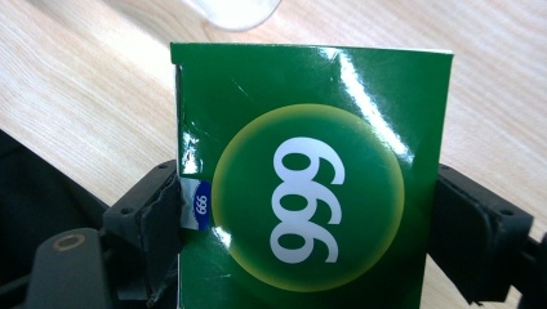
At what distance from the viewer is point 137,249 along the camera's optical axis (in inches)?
2.52

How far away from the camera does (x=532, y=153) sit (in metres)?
0.170

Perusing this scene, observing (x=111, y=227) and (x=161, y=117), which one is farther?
(x=161, y=117)

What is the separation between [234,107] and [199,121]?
1.1 cm

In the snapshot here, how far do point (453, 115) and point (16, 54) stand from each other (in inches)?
11.04

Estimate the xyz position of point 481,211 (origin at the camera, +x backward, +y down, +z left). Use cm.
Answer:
(-6.5, 1.3, -4.8)

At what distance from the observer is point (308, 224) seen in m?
0.080

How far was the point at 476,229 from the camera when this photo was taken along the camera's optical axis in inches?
2.58

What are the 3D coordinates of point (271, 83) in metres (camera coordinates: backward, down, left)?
(-0.075, -0.019, 0.000)

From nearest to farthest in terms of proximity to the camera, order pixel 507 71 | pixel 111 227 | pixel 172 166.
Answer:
pixel 111 227, pixel 172 166, pixel 507 71

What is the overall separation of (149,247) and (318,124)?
52 mm

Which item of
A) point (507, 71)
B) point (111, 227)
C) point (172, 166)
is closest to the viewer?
point (111, 227)

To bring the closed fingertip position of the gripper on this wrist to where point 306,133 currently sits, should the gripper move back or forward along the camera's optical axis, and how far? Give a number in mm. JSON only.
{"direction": "back", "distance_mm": 36}

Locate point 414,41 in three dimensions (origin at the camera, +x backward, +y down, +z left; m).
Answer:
(-0.169, -0.068, -0.086)

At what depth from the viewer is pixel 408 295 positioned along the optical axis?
83mm

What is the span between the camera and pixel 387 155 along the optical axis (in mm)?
77

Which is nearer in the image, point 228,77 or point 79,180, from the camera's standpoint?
point 228,77

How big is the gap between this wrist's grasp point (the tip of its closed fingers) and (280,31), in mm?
101

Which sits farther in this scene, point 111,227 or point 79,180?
point 79,180

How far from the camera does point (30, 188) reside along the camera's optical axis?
225mm

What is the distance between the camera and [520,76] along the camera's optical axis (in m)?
0.167

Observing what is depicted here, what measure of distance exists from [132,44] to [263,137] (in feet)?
0.482

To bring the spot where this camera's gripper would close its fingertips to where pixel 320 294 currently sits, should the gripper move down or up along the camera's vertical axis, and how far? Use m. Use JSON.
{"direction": "down", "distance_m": 0.035}

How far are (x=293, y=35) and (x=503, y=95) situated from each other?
13.3cm

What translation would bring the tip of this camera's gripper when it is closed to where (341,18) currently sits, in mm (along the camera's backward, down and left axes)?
(-57, -89, -33)

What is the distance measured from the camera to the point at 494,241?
0.202ft
